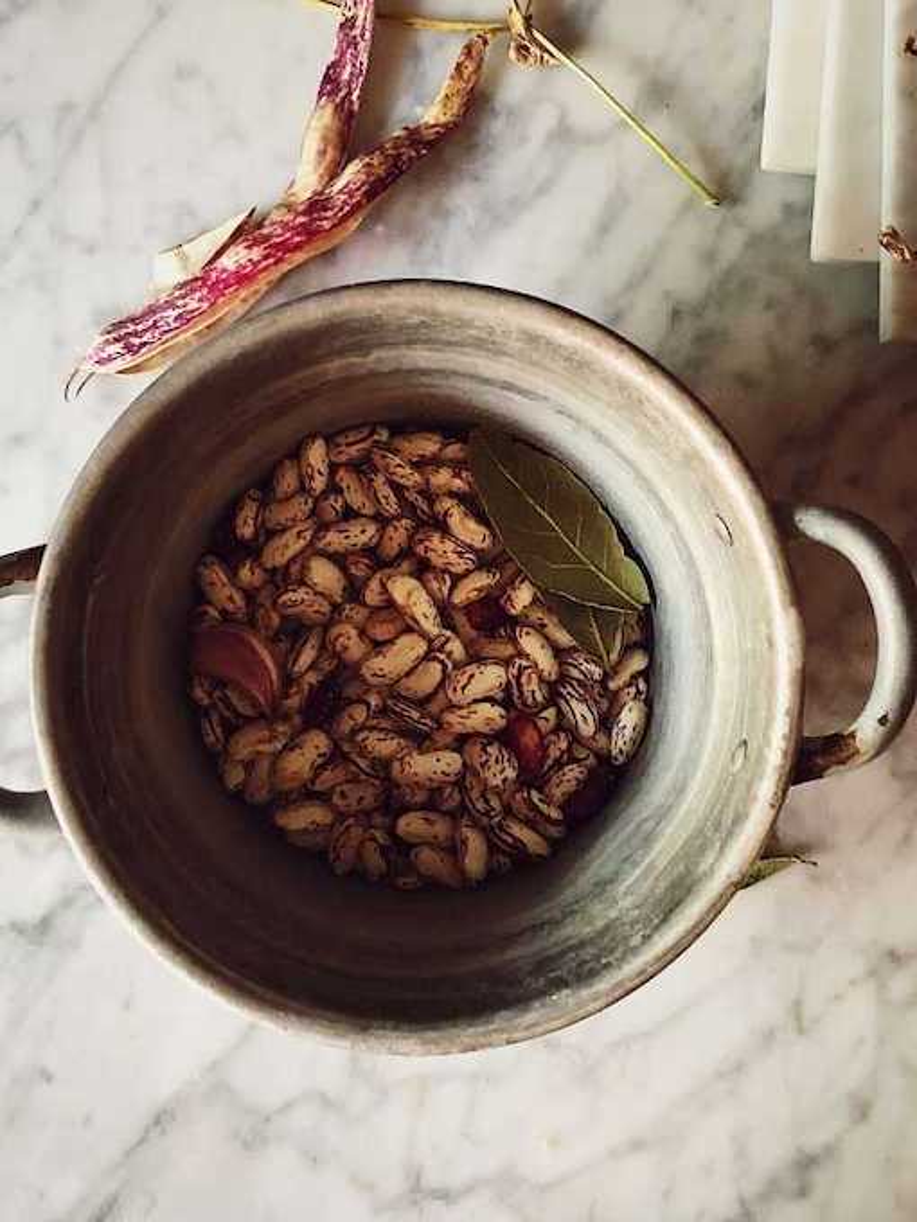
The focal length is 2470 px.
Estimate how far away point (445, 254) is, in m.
0.737
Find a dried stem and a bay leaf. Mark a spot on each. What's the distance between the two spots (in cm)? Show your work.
Dried stem: at (630, 119), depth: about 73.0 cm
Bay leaf: at (554, 523), depth: about 70.6 cm
Difference in the image plane: about 12.3 cm
Depth difference = 73.0 - 70.6 = 2.4 cm
Straight-line distance = sqrt(difference in the image plane^2 + depth difference^2) = sqrt(12.3^2 + 2.4^2) = 12.5 cm
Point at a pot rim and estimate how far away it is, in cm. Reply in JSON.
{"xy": [522, 1012], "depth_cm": 64.2}
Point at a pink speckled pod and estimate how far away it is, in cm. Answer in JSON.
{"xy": [286, 225], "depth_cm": 72.3}
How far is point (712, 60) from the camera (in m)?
0.739
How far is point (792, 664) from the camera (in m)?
0.627
